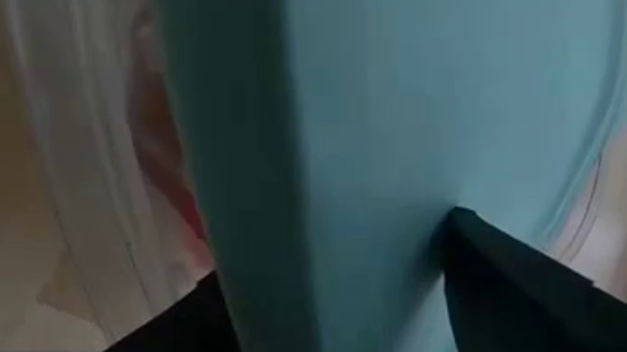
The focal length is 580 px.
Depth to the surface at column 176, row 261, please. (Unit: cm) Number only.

15.7

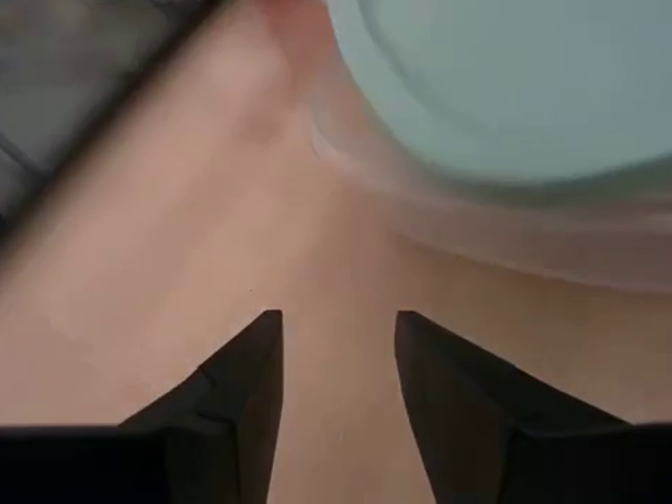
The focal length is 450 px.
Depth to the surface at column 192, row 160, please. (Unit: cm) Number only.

29.7

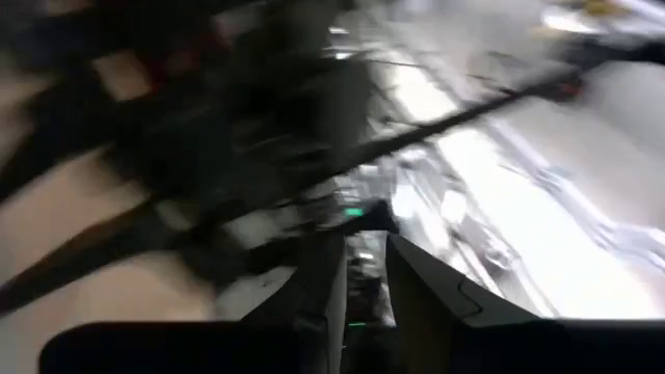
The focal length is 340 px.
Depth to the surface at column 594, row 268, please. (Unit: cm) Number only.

245.6

